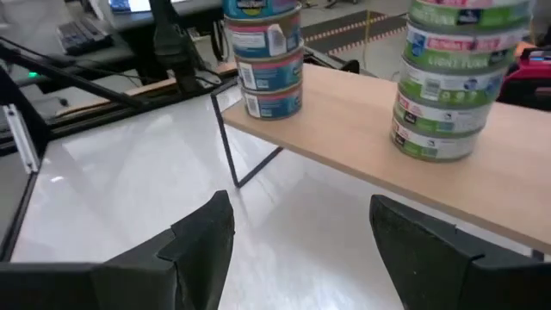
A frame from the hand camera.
### What is the separation between the fingertips and the blue-labelled tin at (264, 37)? Tell me briefly.
The blue-labelled tin at (264, 37) is located 23.9 centimeters from the end effector's fingertips.

### How far are the tips of the gripper jaws from the green-labelled tin at (467, 90)? Tell me briefly.
Measured from the fingertips, the green-labelled tin at (467, 90) is 19.5 centimeters away.

